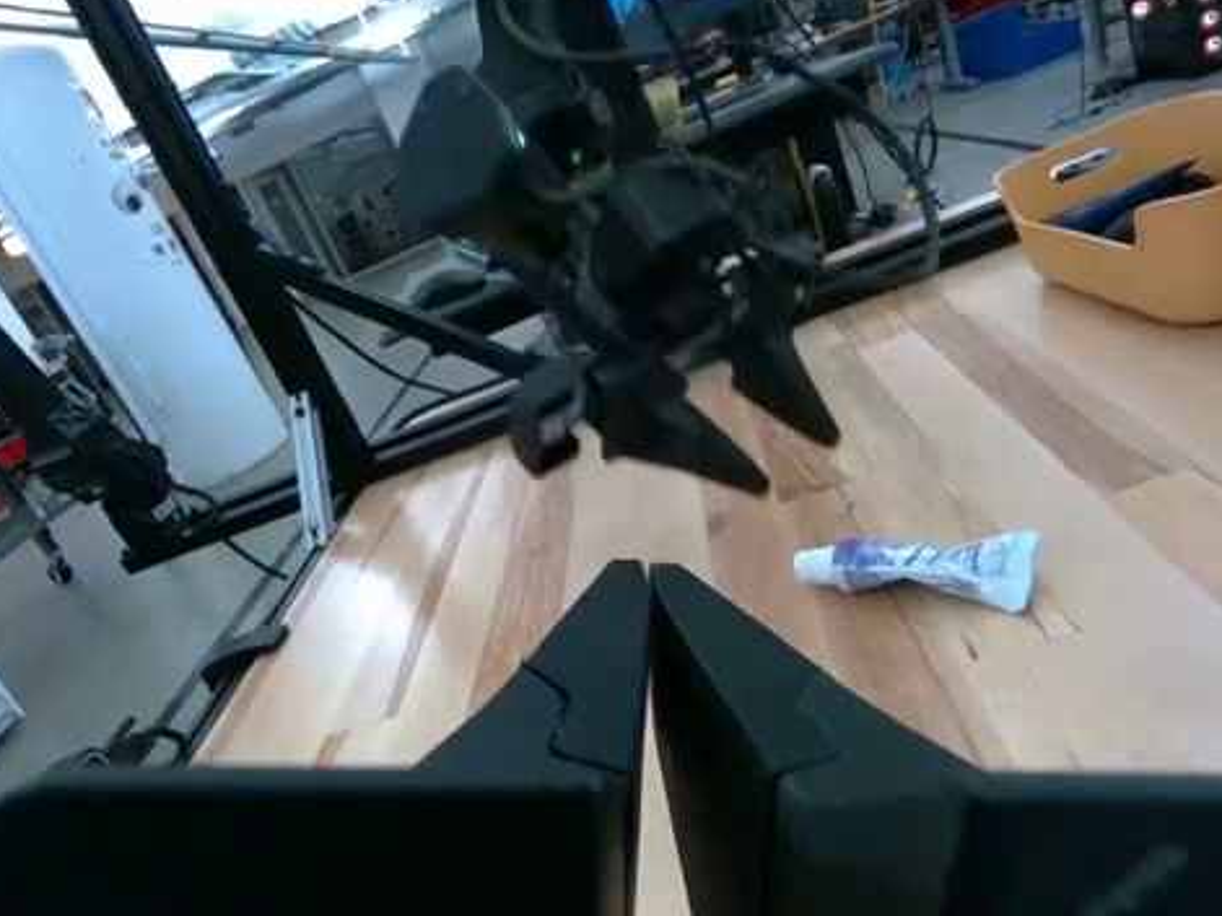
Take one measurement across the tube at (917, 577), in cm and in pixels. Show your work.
Real size ~ 9.2 cm
Edges: (814, 583), (1036, 571)
Apparent size = sqrt((1036 - 814)**2 + (583 - 571)**2) = 222 px
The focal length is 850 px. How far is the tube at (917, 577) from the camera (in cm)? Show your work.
Depth = focal length * real size / apparent size = 850 * 9.2 / 222 = 35.2 cm
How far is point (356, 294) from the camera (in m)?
0.755
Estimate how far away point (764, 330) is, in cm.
39.4
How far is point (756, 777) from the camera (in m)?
0.062
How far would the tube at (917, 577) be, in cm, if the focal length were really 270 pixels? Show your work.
Depth = focal length * real size / apparent size = 270 * 9.2 / 222 = 11.2 cm
